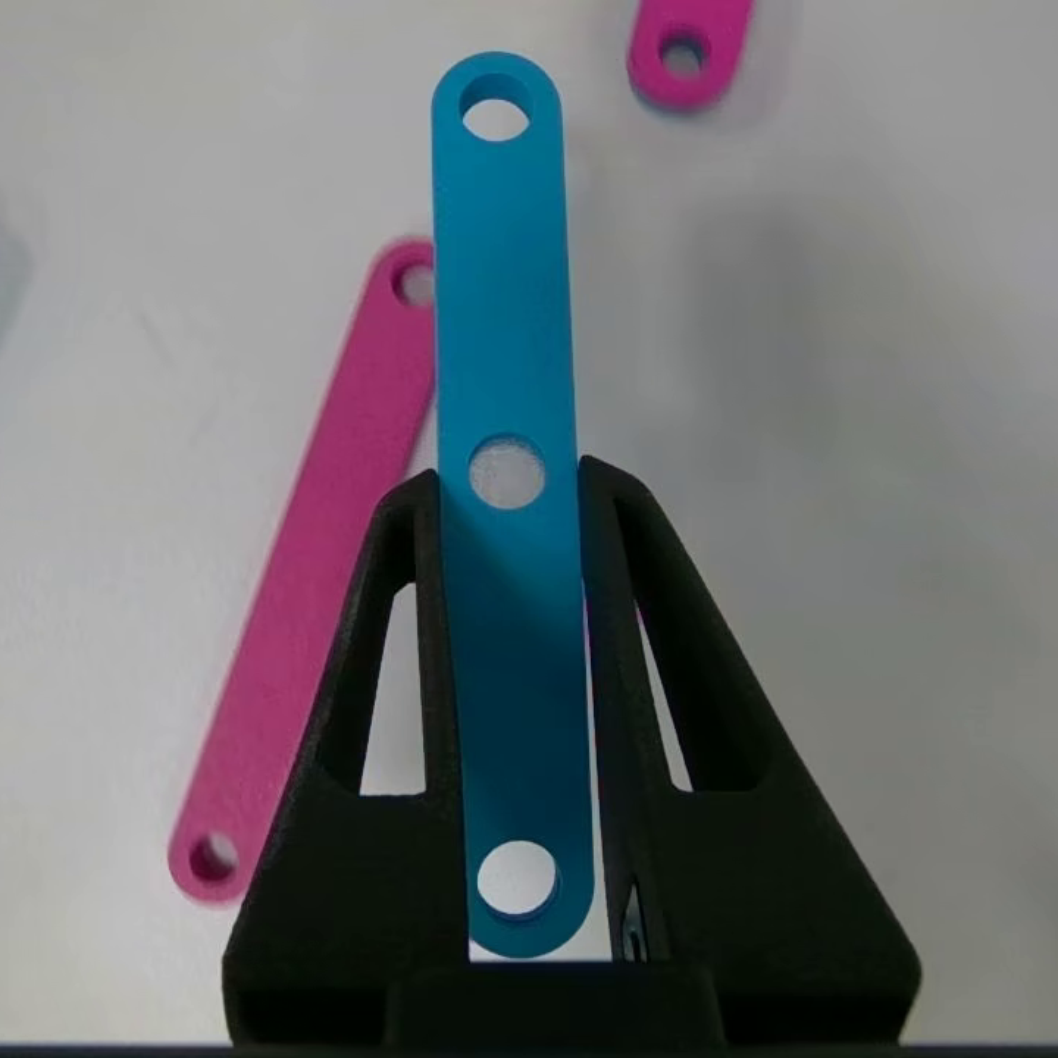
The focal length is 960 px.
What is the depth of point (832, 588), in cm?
17.5
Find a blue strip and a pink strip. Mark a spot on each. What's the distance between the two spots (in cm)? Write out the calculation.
Blue strip: pixel (503, 262), depth ≈ 12.8 cm
Pink strip: pixel (378, 394), depth ≈ 17.6 cm
Difference in the image plane ≈ 2.2 cm
Depth difference = 17.6 - 12.8 = 4.8 cm
Straight-line distance = √(difference in the image plane² + depth difference²) = √(2.2² + 4.8²) = 5.3 cm
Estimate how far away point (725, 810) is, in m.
0.082
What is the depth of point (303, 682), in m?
0.174
